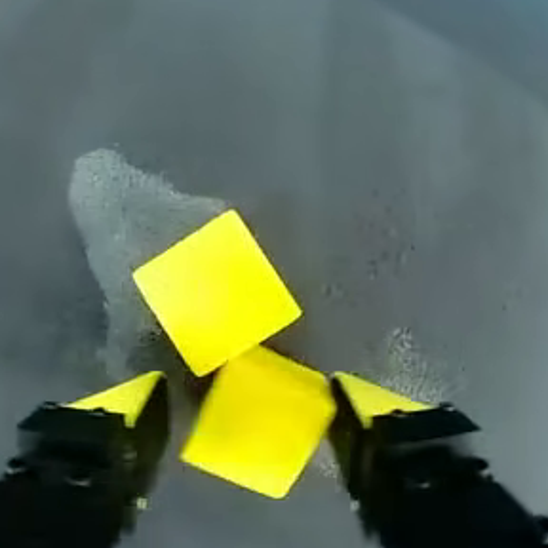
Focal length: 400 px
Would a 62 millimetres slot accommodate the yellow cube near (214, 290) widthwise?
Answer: Yes.
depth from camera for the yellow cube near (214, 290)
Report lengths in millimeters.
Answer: That's 93 millimetres.
